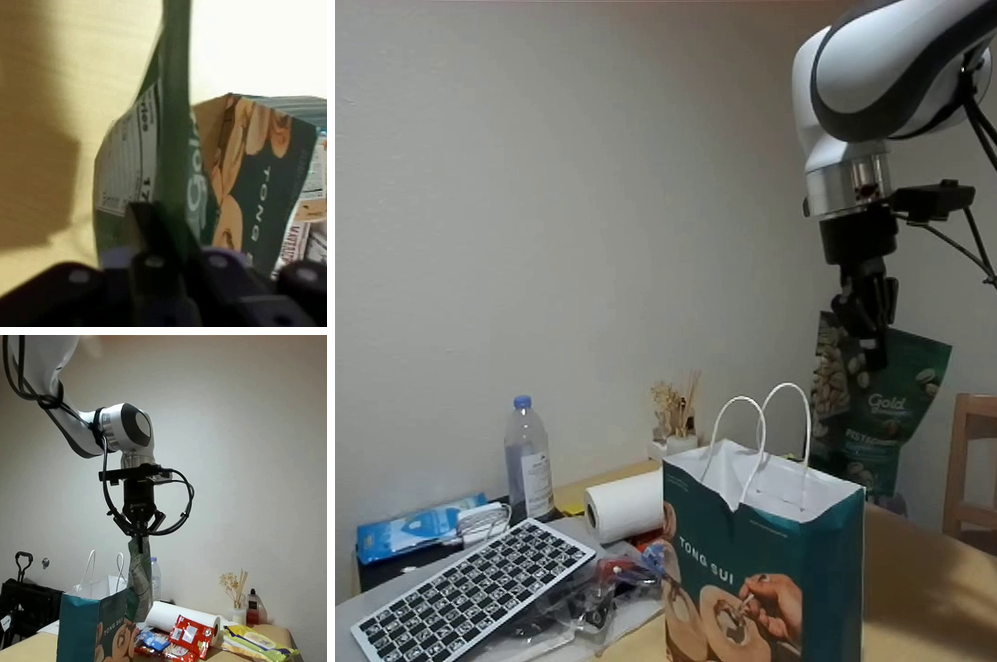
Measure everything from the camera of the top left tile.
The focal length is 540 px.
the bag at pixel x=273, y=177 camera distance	14 in
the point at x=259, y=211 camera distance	15 in
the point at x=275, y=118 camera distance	15 in
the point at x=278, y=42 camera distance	21 in
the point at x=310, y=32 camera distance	21 in
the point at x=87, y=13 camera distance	20 in
